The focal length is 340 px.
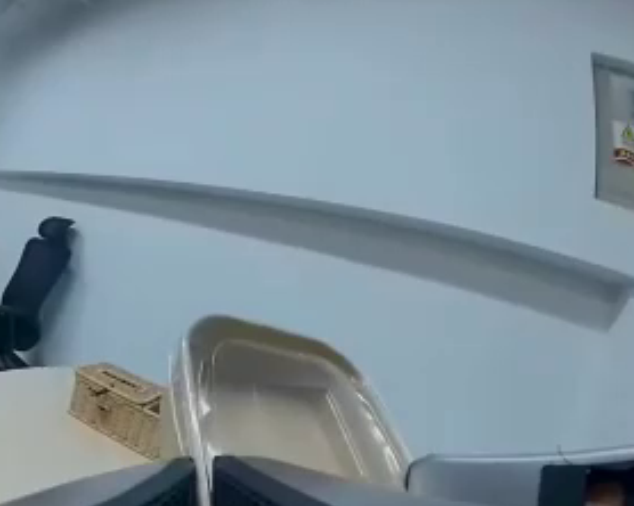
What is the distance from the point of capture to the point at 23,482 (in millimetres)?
295

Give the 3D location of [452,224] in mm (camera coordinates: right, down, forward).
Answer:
(442, -95, 1173)

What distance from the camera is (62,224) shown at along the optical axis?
1.734 metres

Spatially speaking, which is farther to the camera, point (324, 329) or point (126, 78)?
point (126, 78)

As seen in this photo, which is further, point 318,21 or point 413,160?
point 318,21

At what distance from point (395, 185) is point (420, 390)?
0.714m

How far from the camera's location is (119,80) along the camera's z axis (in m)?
1.781

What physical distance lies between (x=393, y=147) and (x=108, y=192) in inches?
61.97

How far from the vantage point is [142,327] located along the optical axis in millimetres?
1544

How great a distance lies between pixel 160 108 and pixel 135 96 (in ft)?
0.828

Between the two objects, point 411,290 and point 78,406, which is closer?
point 78,406

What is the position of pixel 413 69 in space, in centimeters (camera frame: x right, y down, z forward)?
(39.8, -69.4, 132.4)

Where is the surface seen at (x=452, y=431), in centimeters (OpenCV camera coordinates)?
(50.6, 59.9, 115.6)

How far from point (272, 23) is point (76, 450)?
6.045 ft

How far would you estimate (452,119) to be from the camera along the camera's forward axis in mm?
1252

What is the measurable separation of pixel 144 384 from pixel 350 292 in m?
0.874

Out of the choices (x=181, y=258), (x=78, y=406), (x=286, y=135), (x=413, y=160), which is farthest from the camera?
(x=181, y=258)

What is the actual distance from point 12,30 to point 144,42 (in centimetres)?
229.3

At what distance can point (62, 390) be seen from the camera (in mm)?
597

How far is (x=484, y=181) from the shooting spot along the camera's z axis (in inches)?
46.62

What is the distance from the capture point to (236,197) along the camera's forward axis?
151.8 centimetres

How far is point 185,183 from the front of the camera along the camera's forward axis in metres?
1.476

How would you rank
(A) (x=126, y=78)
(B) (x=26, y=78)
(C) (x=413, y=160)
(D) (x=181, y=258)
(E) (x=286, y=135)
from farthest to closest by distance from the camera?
(B) (x=26, y=78), (A) (x=126, y=78), (D) (x=181, y=258), (E) (x=286, y=135), (C) (x=413, y=160)
